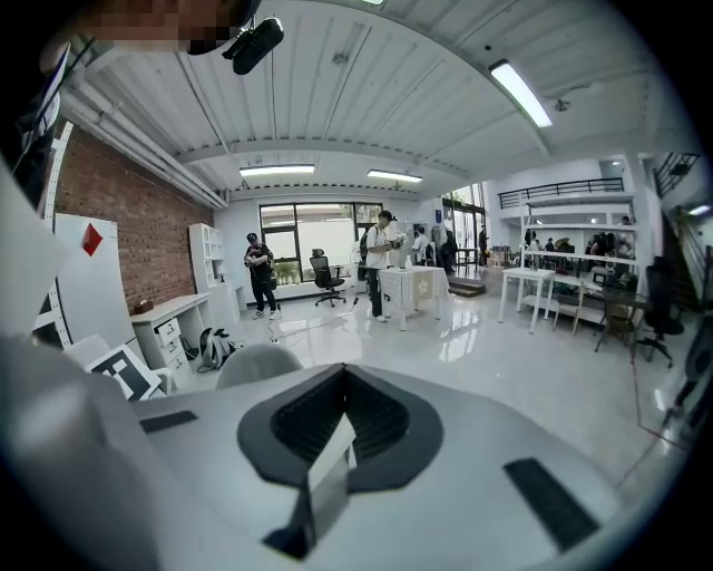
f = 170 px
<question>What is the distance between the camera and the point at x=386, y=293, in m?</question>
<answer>2.221 m</answer>
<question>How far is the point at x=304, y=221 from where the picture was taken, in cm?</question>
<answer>397.5 cm</answer>
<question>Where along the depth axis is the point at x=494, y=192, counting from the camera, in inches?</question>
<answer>156.8 in</answer>
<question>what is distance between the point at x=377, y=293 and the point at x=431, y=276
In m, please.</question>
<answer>0.811 m</answer>
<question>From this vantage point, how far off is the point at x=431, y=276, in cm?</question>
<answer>206.8 cm</answer>
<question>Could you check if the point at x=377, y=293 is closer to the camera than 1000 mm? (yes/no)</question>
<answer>no</answer>
